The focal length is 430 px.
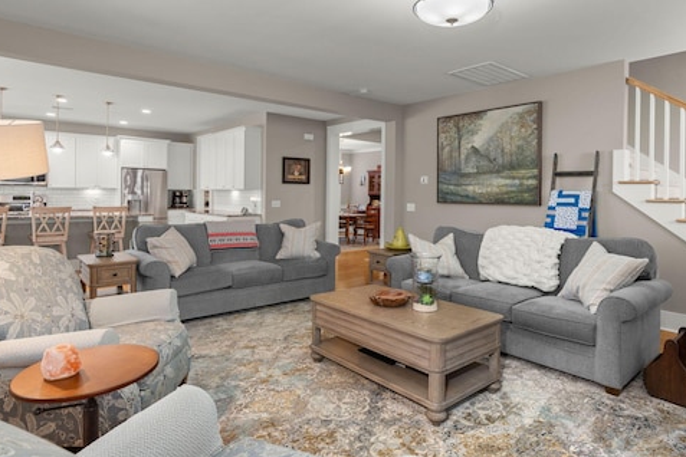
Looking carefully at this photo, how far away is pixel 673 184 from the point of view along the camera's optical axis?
165 inches

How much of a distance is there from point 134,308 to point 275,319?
5.57ft

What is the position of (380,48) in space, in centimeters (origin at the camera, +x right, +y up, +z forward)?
(34, 164, 380)

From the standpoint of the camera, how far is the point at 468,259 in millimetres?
3920

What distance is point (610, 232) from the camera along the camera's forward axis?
4.09 meters

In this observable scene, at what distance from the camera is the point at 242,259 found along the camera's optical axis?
4.83 meters

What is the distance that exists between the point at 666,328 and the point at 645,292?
165 cm

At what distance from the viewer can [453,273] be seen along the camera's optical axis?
12.6ft

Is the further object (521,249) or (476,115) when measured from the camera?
(476,115)

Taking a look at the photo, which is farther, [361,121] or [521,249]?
[361,121]

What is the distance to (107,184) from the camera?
8.48 metres

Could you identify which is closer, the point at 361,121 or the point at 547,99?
the point at 547,99

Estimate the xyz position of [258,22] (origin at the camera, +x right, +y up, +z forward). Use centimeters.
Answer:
(-65, 160, 330)

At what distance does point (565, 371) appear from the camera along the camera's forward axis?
9.22ft

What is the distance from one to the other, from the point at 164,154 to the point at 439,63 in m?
6.58

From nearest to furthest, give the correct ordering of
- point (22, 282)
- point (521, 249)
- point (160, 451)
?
point (160, 451)
point (22, 282)
point (521, 249)

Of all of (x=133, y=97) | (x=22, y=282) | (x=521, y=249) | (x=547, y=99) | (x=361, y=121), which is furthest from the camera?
(x=361, y=121)

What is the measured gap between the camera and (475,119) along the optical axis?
512 centimetres

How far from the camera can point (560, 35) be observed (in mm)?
3304

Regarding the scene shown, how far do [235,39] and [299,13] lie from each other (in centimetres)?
84

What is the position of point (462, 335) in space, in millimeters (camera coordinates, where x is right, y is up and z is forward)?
(673, -594, 2407)

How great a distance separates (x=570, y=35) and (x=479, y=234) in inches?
73.0

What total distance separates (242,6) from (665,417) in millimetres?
3691
